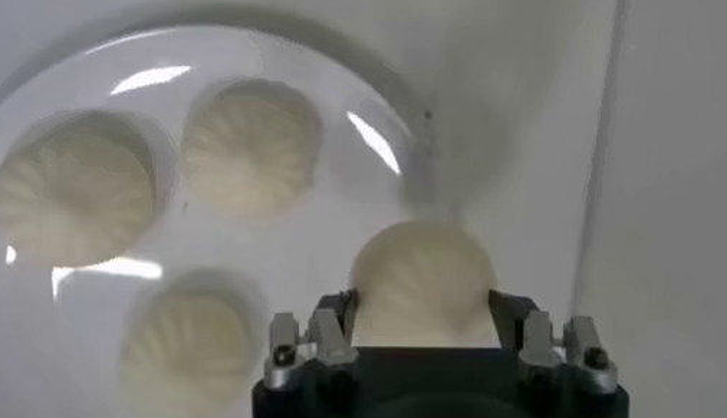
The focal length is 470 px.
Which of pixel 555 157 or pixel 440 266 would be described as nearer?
pixel 440 266

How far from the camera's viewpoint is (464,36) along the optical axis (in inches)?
14.05

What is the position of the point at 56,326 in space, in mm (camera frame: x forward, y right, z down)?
(321, -197, 75)

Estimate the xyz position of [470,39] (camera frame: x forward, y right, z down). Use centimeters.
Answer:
(35.8, 8.4, -13.3)

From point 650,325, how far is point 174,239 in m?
0.352

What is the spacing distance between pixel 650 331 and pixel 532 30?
0.253 meters

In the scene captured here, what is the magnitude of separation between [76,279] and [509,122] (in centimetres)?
32.8

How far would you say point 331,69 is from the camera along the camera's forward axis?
12.79 inches

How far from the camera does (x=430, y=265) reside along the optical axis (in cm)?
22.7

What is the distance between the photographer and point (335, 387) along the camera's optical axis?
0.146 m

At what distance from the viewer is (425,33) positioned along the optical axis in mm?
350

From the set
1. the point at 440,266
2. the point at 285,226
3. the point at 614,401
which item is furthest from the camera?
the point at 285,226

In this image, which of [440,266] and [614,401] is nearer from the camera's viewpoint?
[614,401]

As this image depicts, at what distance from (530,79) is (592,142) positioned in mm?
80

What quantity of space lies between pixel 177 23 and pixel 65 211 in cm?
13.7

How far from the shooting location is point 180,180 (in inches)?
12.73

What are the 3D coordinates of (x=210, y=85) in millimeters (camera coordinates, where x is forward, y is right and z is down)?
(315, -100, -81)

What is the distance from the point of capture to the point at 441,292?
0.739 feet

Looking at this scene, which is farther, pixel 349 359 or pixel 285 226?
pixel 285 226

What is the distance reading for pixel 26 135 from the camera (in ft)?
0.954

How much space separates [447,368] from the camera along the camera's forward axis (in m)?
0.152

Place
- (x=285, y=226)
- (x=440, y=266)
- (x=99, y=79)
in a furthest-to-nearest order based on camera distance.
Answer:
(x=285, y=226), (x=99, y=79), (x=440, y=266)

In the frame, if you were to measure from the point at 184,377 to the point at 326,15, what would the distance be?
0.261 metres
